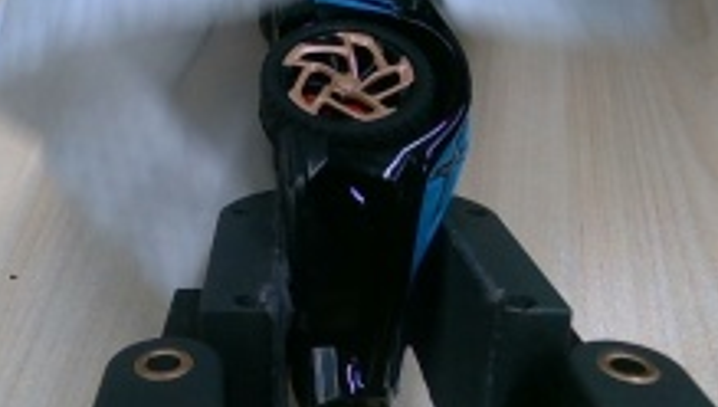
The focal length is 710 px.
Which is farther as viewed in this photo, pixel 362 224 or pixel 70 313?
pixel 70 313

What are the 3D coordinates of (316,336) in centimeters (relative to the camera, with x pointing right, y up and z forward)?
(-0.5, -1.5, 8.3)

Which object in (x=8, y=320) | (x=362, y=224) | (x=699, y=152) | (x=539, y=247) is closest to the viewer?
(x=362, y=224)

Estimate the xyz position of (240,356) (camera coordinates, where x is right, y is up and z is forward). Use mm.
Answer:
(-12, -16, 72)

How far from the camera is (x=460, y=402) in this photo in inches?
3.24

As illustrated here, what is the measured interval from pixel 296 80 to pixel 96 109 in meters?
0.043

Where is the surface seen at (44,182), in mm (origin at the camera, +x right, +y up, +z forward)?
(-72, 5, 157)

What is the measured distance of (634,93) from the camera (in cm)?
18.8

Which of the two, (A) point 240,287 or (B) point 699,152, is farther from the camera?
(B) point 699,152

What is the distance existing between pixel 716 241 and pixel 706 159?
0.024 meters

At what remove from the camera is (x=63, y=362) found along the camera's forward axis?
0.431 feet

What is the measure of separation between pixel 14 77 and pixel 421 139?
0.058 m

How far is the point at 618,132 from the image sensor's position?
0.179 metres

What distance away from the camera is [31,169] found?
0.159 metres

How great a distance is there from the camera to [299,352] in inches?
3.31

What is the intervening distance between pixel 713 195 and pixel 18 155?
0.161 meters

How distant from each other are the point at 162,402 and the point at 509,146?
0.418 feet

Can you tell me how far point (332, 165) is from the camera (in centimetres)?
6.9

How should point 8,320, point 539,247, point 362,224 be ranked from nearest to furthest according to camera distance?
point 362,224
point 8,320
point 539,247

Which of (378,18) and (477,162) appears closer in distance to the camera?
(378,18)

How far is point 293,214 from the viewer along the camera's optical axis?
0.072m

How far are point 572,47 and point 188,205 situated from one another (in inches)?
5.33

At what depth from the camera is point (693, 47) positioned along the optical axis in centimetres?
20.1
